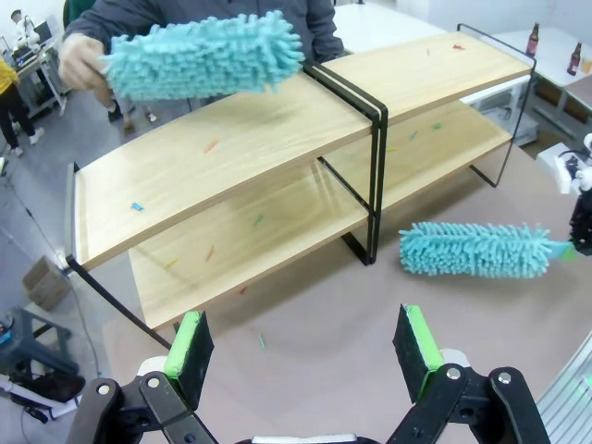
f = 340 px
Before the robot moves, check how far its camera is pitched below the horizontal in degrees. 52
